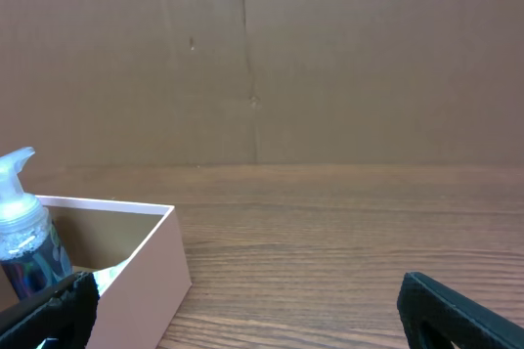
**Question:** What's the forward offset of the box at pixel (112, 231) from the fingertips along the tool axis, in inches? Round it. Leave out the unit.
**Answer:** 9

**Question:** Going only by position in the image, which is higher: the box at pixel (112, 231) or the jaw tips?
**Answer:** the box at pixel (112, 231)

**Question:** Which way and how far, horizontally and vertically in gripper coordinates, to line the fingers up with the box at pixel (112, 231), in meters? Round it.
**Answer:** left 0.15 / down 0.13

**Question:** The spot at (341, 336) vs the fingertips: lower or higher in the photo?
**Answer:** lower

